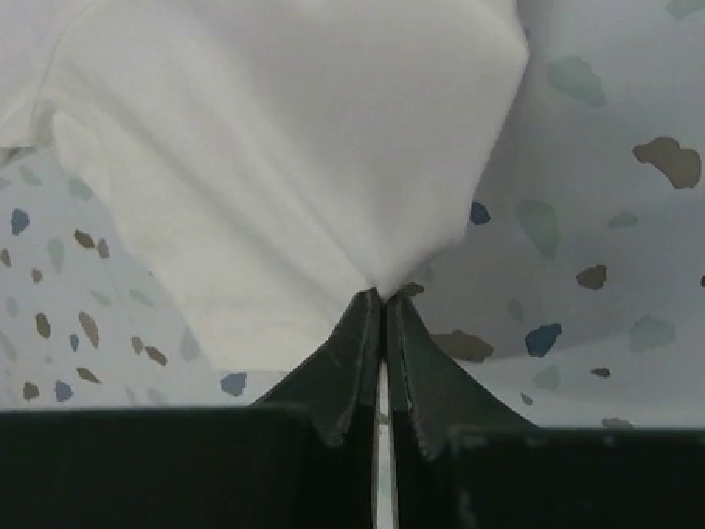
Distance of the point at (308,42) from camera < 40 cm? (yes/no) Yes.
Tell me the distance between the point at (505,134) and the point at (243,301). About 13.5 cm.
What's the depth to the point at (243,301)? About 26.6 cm.
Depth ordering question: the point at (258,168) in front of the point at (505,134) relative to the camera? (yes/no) No.
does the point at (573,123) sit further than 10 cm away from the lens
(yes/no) Yes.
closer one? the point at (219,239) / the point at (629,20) The point at (629,20).
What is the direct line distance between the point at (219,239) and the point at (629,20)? About 17.2 cm.
